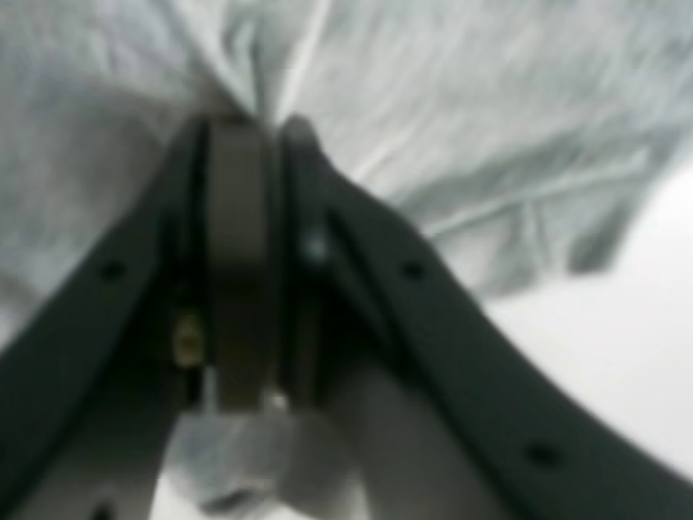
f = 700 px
the surface at [365, 264] distance from viewpoint: 8.7 centimetres
direct distance the surface at [650, 8]–the surface at [450, 308]: 9.0 centimetres
measured depth of the surface at [450, 308]: 8.1 centimetres
which nearer the surface at [655, 5] or the surface at [641, 392]: the surface at [655, 5]
depth of the surface at [397, 433]: 7.8 centimetres
depth at the surface at [378, 413]: 8.3 centimetres
Euclidean distance the surface at [641, 392] to the surface at [397, 433]: 11.9 centimetres
straight-line distance the surface at [655, 5] to the surface at [378, 413]: 10.1 centimetres
